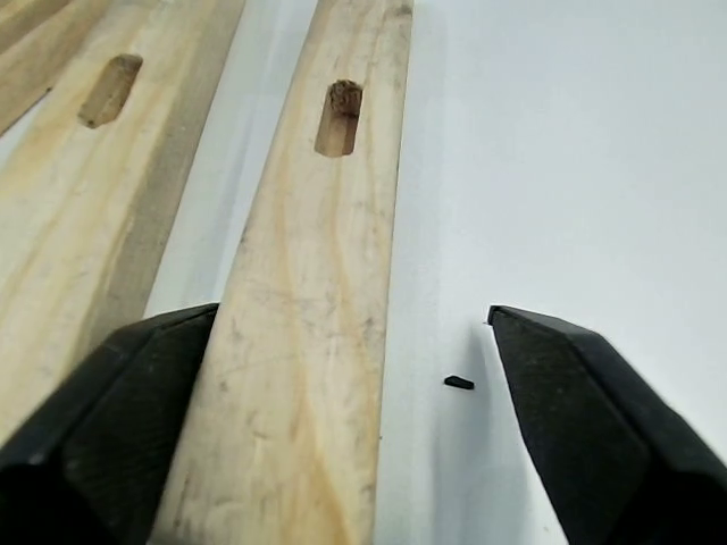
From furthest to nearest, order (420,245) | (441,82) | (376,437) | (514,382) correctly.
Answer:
1. (441,82)
2. (420,245)
3. (514,382)
4. (376,437)

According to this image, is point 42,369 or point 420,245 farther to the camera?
point 420,245

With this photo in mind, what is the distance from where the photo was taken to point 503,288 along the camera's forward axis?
11.2cm

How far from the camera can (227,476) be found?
6.1 centimetres

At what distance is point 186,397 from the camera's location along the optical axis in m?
0.073

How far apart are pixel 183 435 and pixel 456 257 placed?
0.298 feet

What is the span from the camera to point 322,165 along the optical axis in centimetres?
9.4

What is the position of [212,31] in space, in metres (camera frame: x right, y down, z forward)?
(-0.055, -0.095, 0.126)

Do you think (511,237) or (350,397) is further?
(511,237)

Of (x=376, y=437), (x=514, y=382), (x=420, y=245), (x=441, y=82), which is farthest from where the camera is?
(x=441, y=82)

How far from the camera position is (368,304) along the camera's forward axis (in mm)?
76

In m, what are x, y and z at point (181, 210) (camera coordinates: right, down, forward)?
(-0.060, -0.027, 0.114)

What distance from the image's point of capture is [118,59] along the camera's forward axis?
0.108 metres

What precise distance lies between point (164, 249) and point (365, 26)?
0.338ft

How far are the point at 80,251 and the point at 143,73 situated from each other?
6.4 centimetres

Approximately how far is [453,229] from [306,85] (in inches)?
2.63

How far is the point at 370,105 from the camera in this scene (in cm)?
10.4

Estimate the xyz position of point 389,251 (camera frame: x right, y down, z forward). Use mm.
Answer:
(6, -10, 82)

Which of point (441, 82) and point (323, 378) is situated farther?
point (441, 82)

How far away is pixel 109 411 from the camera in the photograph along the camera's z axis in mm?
55

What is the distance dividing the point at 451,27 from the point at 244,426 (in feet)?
0.625

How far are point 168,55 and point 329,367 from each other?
0.376ft

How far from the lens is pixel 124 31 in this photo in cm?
11.4
